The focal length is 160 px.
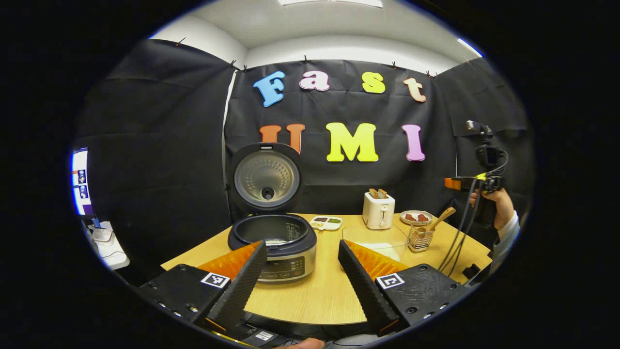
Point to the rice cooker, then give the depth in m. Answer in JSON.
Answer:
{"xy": [274, 246], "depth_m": 0.289}

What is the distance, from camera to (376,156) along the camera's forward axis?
90.4 cm

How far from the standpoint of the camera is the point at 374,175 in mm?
911

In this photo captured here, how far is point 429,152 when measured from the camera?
82.0cm

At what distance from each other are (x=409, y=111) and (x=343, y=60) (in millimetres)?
667

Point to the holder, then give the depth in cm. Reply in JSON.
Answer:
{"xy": [419, 239], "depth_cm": 38.4}

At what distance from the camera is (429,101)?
2.494 feet

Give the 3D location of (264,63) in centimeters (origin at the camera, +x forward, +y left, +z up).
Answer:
(94.5, 39.0, 110.0)

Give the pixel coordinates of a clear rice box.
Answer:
[375,240]

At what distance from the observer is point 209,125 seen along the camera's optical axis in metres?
0.83

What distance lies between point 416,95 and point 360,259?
1.29 metres

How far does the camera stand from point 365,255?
0.354 feet

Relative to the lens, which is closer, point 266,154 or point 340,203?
point 266,154

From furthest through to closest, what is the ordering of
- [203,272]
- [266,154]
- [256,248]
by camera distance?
[266,154]
[256,248]
[203,272]

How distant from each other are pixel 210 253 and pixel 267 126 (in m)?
0.90

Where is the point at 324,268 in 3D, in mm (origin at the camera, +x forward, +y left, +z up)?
(375, -44, -305)

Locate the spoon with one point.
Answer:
[438, 220]

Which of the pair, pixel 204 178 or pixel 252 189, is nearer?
pixel 252 189

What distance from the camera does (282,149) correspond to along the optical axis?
1.337 feet

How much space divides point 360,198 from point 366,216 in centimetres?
26.0

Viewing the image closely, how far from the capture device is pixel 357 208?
934 mm
